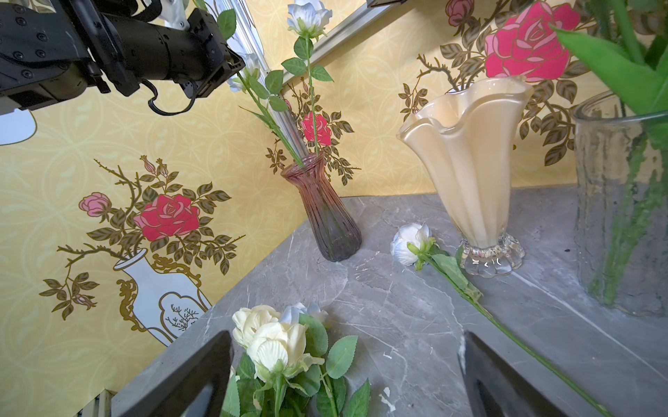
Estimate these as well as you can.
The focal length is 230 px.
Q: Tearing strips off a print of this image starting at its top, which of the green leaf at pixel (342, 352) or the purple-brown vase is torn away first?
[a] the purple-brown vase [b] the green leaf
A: [a]
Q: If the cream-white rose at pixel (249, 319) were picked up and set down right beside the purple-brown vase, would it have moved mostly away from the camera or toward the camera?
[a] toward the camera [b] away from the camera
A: [b]
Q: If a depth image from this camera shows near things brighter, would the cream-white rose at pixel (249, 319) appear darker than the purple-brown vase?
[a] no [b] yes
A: [a]
